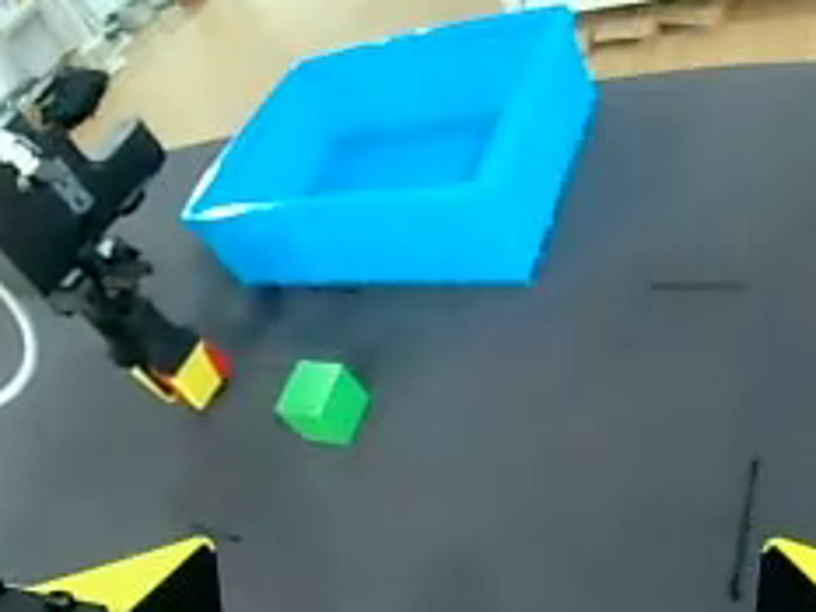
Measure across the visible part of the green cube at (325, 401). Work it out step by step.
Real size ≈ 4.5 cm
Opposite edges: (285, 384), (365, 419)
Size in the image = √((365 − 285)² + (419 − 384)²) = 87 px
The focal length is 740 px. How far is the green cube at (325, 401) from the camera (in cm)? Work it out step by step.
Distance from the camera = focal length × real size ÷ size in the image = 740 × 4.5 ÷ 87 = 38.3 cm
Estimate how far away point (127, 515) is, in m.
0.386
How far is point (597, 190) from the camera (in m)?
0.419
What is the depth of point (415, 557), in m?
0.307
